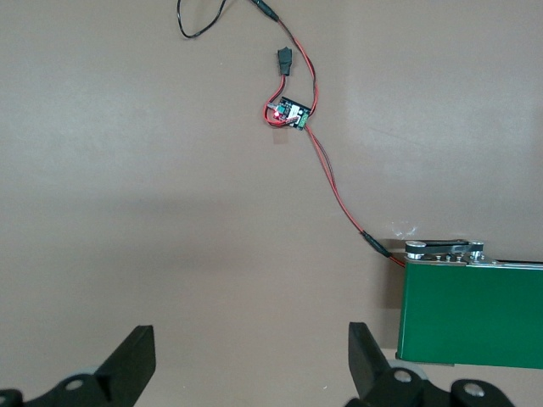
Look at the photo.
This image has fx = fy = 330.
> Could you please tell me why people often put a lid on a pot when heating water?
A lid keeps the heat in, so the water boils sooner.
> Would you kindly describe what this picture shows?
A black two-fingered gripper is above a plain greyish-beige surface with a small circuit board, red and black wires with connectors, and a green object with metal fittings.
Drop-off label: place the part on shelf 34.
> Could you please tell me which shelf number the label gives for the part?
The label says shelf 34.
> Depth of the small circuit board @ column 288, row 113 from the viewer?
49.6cm.
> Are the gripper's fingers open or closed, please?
Open, spread apart
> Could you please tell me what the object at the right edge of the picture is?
It is a green, flat-sided object with metal fittings along its top edge, possibly a small conveyor.
